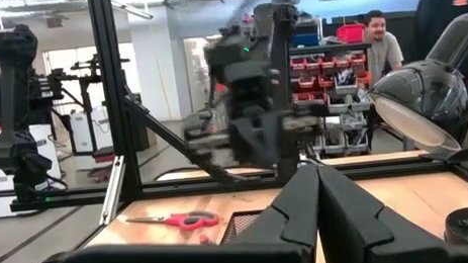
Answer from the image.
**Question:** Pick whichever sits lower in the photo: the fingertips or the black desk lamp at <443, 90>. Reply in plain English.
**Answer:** The fingertips are lower in the photo.

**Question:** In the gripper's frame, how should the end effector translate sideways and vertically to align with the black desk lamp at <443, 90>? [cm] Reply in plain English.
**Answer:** The in-plane displacement from the gripper axis to the black desk lamp at <443, 90> amounts to 17.3 centimetres to the right and 4.3 centimetres down.

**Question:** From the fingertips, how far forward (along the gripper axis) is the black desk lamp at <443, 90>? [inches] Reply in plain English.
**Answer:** Moving straight along its axis, the tool tip reaches the level of the black desk lamp at <443, 90> after 10.5 inches.

